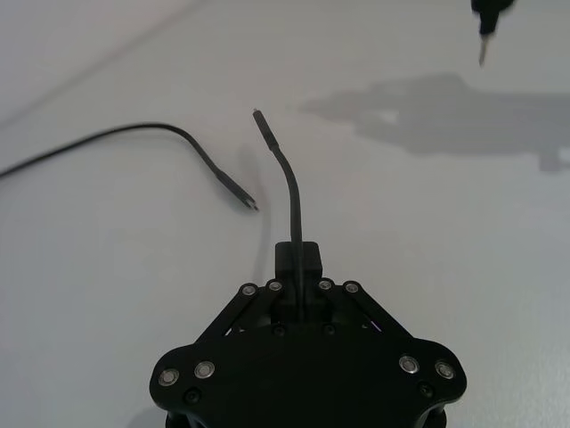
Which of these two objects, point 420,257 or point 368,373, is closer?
point 368,373

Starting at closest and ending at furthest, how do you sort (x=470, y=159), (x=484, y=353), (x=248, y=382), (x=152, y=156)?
(x=248, y=382) → (x=484, y=353) → (x=470, y=159) → (x=152, y=156)

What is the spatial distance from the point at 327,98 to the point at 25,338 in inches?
10.39

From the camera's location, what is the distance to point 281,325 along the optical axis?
115mm

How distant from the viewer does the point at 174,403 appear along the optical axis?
0.091 meters

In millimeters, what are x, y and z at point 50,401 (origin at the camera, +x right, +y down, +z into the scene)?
(-107, 85, 159)

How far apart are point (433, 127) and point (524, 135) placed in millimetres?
58

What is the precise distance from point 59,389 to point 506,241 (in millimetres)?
233

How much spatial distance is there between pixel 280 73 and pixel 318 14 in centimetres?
14.1

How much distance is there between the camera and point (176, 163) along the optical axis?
268 mm

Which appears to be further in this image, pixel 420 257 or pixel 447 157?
pixel 447 157

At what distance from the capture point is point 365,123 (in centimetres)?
26.6

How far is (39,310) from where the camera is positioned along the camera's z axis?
0.191m

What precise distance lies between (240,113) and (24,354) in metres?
0.224

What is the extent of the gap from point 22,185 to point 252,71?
0.226m

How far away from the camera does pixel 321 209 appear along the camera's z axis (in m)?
0.215

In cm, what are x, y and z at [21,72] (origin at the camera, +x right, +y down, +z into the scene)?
(-26.4, -14.3, 34.9)

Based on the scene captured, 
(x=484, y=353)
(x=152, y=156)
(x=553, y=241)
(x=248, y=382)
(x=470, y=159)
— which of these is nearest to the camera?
(x=248, y=382)

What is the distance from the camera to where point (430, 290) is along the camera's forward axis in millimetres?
171

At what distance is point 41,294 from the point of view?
0.648 feet

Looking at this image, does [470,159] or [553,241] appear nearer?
[553,241]

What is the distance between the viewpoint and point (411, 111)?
0.877 ft

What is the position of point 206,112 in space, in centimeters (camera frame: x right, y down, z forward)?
(-7.0, -9.1, 31.2)
